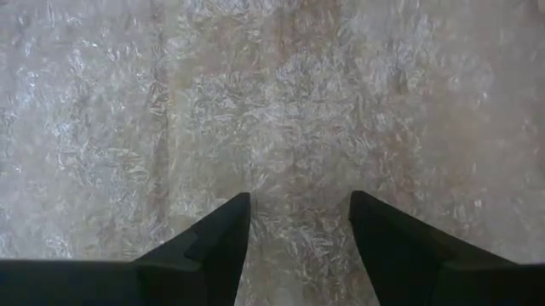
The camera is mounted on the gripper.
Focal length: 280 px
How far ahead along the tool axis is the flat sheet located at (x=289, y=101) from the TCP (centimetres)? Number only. 2.8
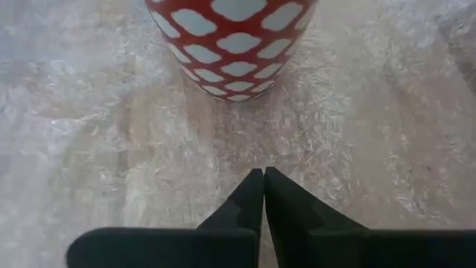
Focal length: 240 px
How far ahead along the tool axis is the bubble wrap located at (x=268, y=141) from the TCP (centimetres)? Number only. 4.0
